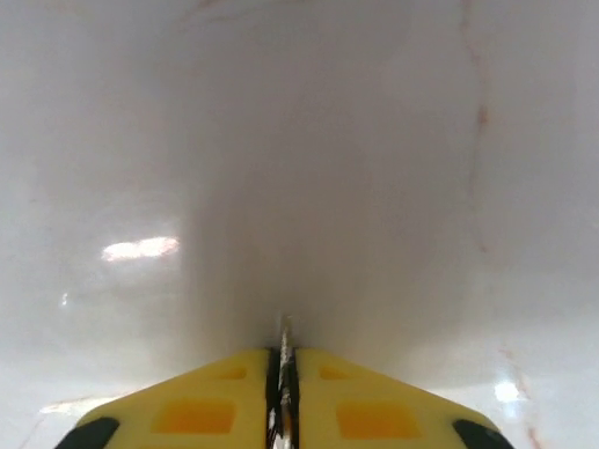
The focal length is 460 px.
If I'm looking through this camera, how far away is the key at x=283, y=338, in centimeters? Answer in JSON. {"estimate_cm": 9.0}
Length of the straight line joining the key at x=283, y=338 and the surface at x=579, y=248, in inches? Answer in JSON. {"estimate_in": 2.2}
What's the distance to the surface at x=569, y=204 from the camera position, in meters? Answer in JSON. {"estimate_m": 0.076}
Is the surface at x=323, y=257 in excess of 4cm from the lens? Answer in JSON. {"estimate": true}
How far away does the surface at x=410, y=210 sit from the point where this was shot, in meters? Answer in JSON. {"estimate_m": 0.077}
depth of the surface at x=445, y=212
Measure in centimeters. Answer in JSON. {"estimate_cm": 7.7}
